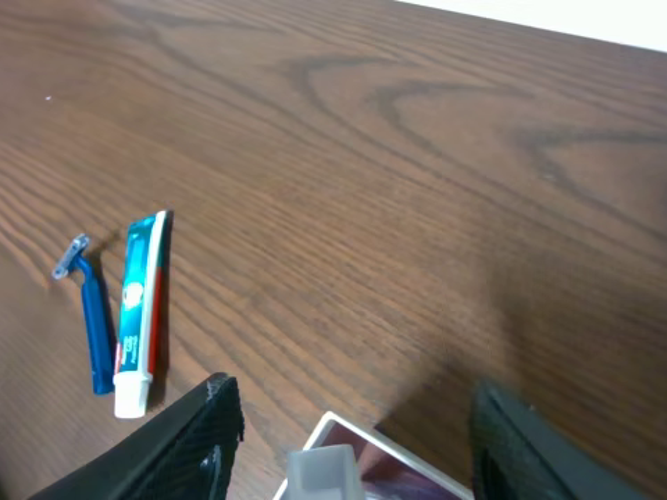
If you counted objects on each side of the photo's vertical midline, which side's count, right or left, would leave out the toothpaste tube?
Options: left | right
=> right
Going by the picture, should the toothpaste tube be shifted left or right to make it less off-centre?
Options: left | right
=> right
